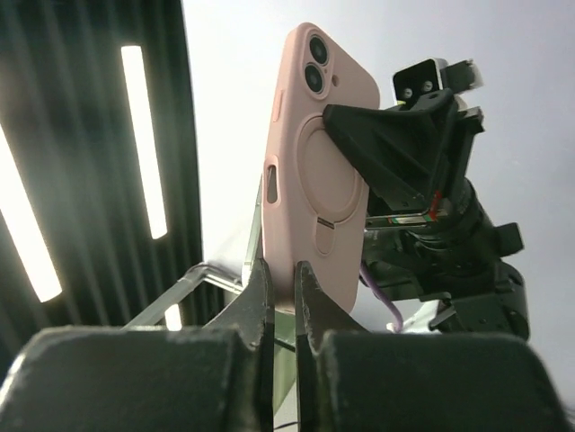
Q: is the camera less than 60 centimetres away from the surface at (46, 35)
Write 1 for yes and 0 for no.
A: 0
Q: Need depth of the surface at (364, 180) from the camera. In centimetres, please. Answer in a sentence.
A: The surface at (364, 180) has a depth from the camera of 20.6 centimetres.
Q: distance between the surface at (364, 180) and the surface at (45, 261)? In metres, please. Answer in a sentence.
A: distance from the surface at (364, 180) to the surface at (45, 261) is roughly 2.020 metres
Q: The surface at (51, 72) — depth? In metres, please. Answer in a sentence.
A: The surface at (51, 72) lies at roughly 1.459 metres from the camera.
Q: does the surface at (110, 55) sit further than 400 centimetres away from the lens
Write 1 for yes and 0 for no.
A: 0
